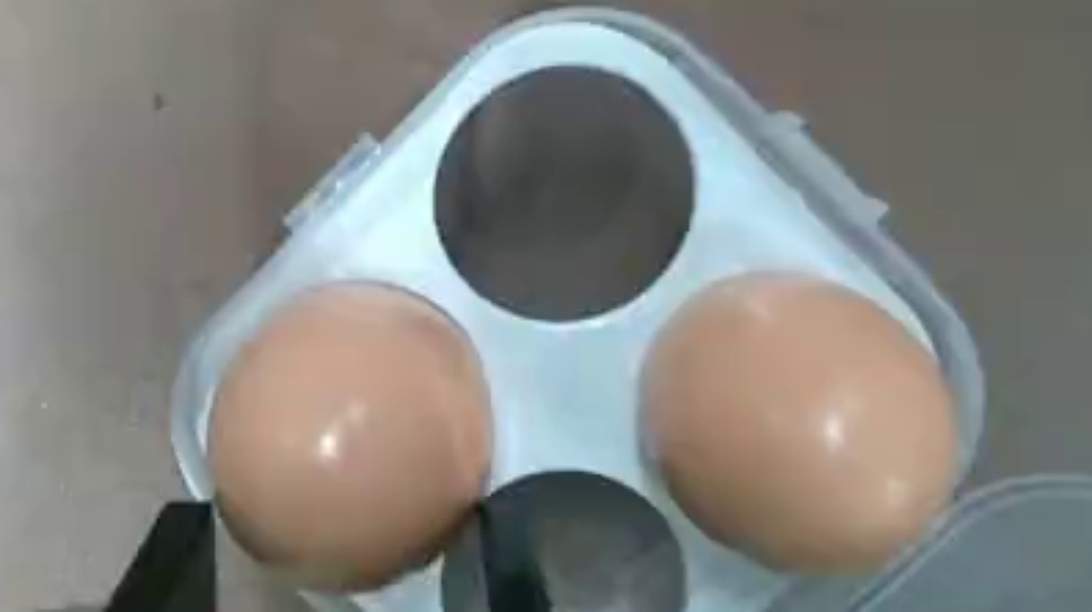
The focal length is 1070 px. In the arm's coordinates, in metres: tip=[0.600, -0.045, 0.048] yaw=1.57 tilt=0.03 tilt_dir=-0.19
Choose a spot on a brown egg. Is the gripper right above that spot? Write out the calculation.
Brown egg: at (351, 445)
Where the gripper would land: (350, 571)
Gap right in the picture ≈ 0.001 m
Gap up in the picture ≈ 0.024 m
Picture right, in the arm's axes = (cos(yaw), sin(yaw)) = (cos(1.57), sin(1.57)) = (0.001, 1.000)
Picture up, in the arm's axes = (-sin(yaw), cos(yaw)) = (-1.000, 0.001)
Move = gap right * picture right + gap up * picture up = 0.001 * (0.001, 1.000) + 0.024 * (-1.000, 0.001) = (-0.024, 0.001) m
Goal = tip + move = (0.600, -0.045) + (-0.024, 0.001) = (0.576, -0.044) m
Distance to move = sqrt((-0.024)^2 + 0.001^2) = 0.024 m
Lined up (within 0.02 m)? 0.024 >= 0.02, so no
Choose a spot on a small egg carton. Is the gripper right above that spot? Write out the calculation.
Small egg carton: at (588, 175)
Where the gripper would land: (350, 571)
Gap right in the picture ≈ 0.040 m
Gap up in the picture ≈ 0.053 m
Picture right, in the arm's axes = (cos(yaw), sin(yaw)) = (cos(1.57), sin(1.57)) = (0.001, 1.000)
Picture up, in the arm's axes = (-sin(yaw), cos(yaw)) = (-1.000, 0.001)
Move = gap right * picture right + gap up * picture up = 0.040 * (0.001, 1.000) + 0.053 * (-1.000, 0.001) = (-0.053, 0.040) m
Goal = tip + move = (0.600, -0.045) + (-0.053, 0.040) = (0.547, -0.005) m
Distance to move = sqrt((-0.053)^2 + 0.040^2) = 0.066 m
Lined up (within 0.02 m)? 0.066 >= 0.02, so no
